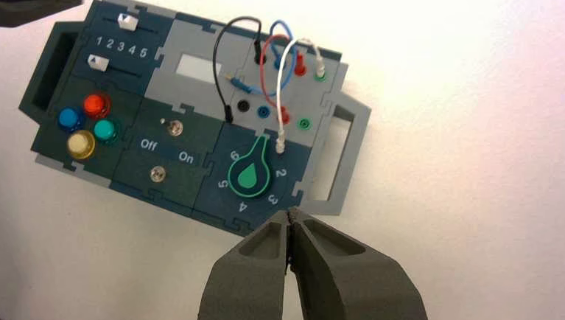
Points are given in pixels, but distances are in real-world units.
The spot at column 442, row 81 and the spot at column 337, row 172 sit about 0.211 m from each other.
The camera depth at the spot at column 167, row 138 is 0.338 m.
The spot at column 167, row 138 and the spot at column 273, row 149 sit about 0.117 m from each other.
